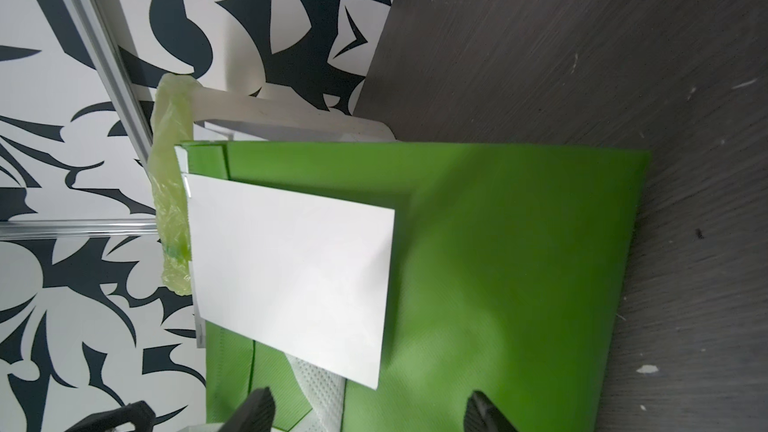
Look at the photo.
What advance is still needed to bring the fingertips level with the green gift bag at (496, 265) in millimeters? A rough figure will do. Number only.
57
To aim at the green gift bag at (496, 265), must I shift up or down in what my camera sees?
up
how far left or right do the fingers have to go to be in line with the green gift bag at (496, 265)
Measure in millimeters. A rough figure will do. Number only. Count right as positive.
+56
